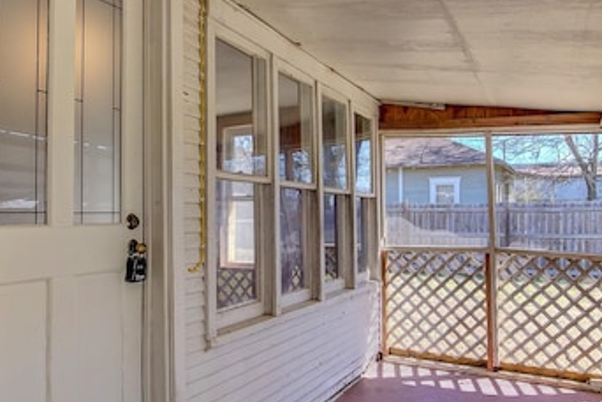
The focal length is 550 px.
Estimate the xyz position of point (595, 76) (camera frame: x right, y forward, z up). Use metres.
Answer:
(1.61, 3.17, 0.68)

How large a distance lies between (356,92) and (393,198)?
111 centimetres

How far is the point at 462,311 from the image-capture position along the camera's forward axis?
460 centimetres

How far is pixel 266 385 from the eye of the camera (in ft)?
9.18

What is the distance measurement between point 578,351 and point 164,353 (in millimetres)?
3516

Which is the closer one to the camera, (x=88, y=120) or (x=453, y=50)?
(x=88, y=120)

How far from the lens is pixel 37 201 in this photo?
1.63 meters

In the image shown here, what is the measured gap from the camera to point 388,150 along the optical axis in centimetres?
486

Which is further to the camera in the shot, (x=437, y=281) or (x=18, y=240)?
(x=437, y=281)

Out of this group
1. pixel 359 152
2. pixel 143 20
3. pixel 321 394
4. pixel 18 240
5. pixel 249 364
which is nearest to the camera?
pixel 18 240

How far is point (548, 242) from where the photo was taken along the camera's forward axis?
4470mm

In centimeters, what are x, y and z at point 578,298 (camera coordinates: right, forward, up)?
(205, 429, -73)

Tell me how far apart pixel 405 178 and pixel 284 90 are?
1.97m

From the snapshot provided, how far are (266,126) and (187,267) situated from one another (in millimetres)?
1035

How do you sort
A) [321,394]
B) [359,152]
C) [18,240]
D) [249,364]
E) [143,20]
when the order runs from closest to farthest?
[18,240], [143,20], [249,364], [321,394], [359,152]

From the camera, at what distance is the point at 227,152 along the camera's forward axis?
264cm

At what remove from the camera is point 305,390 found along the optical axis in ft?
10.7

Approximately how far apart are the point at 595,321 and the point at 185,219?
136 inches

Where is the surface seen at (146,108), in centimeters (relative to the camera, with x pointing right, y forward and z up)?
(-58, 203, 35)

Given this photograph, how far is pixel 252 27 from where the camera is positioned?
2.67m

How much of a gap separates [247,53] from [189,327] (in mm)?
1395

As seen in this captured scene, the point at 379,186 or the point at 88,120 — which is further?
the point at 379,186

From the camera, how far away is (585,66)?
2.98 m
